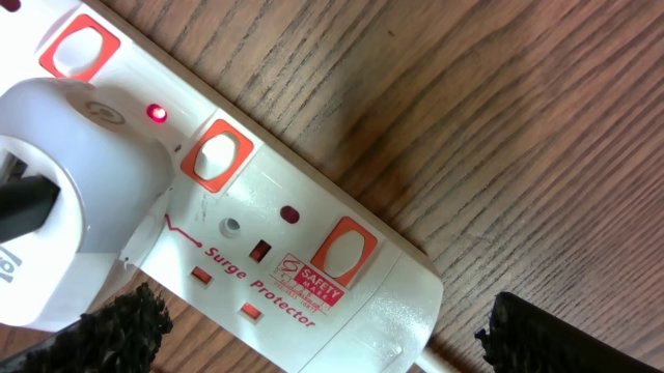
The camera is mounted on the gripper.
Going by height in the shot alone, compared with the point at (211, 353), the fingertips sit higher.
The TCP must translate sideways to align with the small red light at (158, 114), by 56 millimeters to the left.
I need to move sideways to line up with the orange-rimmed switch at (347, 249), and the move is 6 millimeters to the right.
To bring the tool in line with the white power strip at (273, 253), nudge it left.
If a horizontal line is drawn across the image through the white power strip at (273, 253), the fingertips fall below it.
